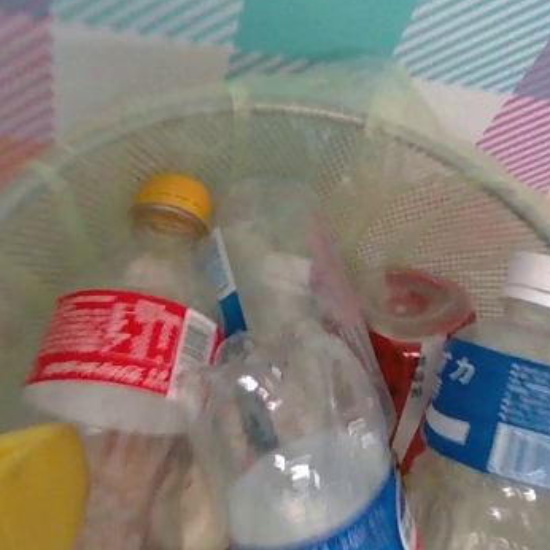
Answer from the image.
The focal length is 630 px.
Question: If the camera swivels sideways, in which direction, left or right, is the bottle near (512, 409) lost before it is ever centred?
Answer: left

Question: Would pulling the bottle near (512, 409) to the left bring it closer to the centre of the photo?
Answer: yes

